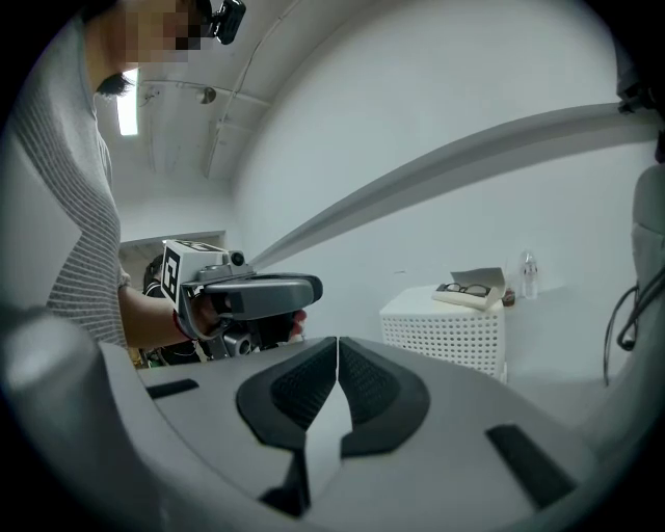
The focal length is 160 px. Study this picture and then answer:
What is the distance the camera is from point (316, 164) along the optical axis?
0.923 metres

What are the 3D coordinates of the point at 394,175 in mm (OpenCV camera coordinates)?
(289, -420, 678)

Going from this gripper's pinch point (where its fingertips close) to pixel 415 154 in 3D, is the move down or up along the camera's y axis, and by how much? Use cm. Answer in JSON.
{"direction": "up", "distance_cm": 51.4}

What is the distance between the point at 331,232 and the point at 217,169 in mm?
2252

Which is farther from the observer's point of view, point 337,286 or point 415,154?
point 337,286

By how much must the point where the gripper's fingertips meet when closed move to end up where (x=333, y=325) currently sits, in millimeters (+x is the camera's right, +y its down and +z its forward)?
(-6, 487, 1160)

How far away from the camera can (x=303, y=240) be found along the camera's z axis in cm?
130.8

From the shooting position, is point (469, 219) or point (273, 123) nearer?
point (469, 219)

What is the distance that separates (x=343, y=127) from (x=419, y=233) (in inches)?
28.94

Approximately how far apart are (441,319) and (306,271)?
1172 mm

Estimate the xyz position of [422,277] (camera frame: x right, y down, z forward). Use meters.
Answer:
(0.459, 0.085, 0.757)

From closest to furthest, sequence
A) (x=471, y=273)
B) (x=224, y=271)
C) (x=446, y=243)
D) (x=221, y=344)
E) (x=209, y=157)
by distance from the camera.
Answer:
1. (x=221, y=344)
2. (x=224, y=271)
3. (x=471, y=273)
4. (x=446, y=243)
5. (x=209, y=157)

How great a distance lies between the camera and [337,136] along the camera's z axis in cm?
78.2

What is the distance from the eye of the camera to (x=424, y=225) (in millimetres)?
708

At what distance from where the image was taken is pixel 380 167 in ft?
2.182

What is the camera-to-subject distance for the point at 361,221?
93.2 cm

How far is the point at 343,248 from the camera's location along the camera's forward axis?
1.054 m

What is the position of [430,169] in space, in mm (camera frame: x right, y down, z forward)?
(466, -446, 628)

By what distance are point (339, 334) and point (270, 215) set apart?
122.3 centimetres

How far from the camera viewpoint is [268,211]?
1397mm

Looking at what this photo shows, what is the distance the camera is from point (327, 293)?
1233 millimetres

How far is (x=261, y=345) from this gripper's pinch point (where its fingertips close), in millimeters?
118

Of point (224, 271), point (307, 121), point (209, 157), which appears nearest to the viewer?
point (224, 271)

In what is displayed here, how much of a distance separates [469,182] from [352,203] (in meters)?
0.629

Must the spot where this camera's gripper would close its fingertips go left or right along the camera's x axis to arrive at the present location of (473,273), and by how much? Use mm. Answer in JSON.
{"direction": "right", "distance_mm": 342}

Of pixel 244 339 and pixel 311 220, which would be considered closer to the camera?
pixel 244 339

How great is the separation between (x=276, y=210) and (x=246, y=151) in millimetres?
1181
